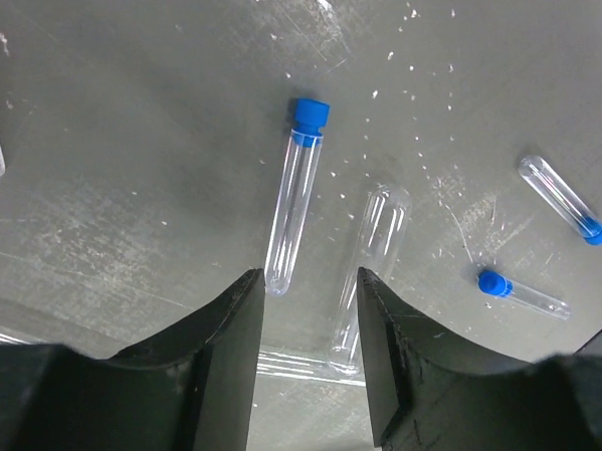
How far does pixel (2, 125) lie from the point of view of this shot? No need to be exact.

5 in

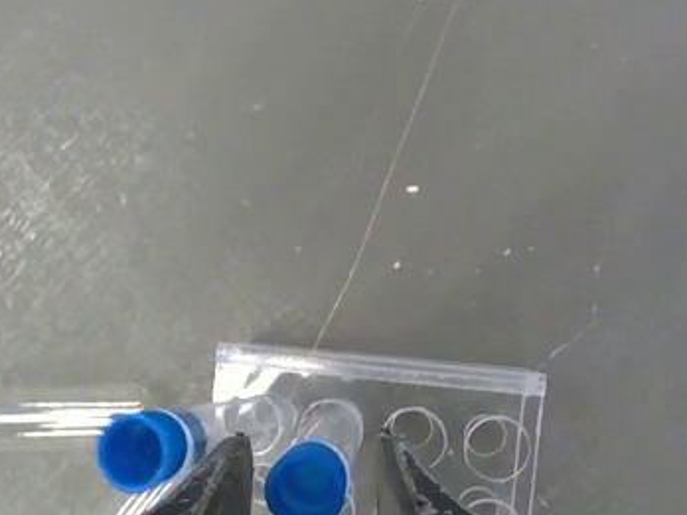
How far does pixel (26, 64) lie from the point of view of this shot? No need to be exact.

9 in

